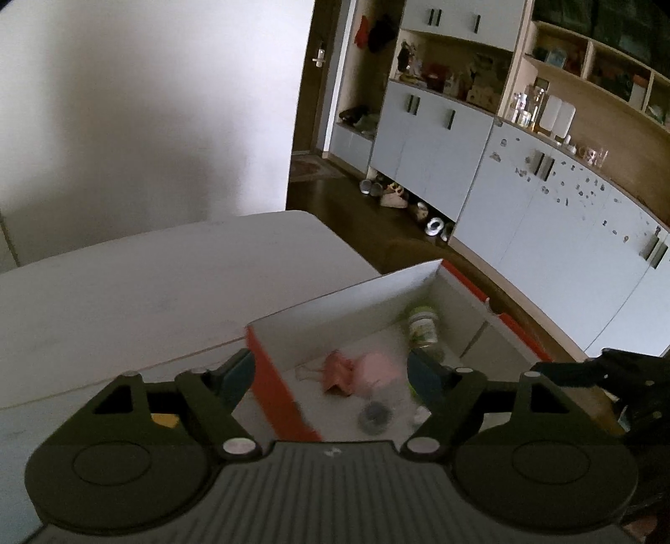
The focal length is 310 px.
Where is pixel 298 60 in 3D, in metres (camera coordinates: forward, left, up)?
(0.992, 0.125, 0.844)

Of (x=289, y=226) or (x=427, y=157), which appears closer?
(x=289, y=226)

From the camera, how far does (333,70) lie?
2429 mm

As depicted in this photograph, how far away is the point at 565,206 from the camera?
4.283 feet

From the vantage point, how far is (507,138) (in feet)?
4.86

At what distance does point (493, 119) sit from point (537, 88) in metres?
0.43

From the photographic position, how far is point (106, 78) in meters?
0.64

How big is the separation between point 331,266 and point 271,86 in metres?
0.90

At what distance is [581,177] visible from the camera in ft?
3.87

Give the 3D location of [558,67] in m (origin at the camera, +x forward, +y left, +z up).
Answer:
(1.105, -1.304, 1.215)

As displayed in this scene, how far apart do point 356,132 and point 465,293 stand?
2567mm

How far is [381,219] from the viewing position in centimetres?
222.8

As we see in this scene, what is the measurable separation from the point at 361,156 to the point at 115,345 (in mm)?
2619

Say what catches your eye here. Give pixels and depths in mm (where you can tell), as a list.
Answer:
- green-lidded jar (423, 329): 387 mm
- small clear cup (377, 411)
- white table (167, 293): 411 mm

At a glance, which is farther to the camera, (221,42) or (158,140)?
(158,140)

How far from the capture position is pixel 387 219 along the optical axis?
2243 millimetres

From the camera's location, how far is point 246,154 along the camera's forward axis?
1158 millimetres

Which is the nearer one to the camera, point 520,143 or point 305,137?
point 520,143
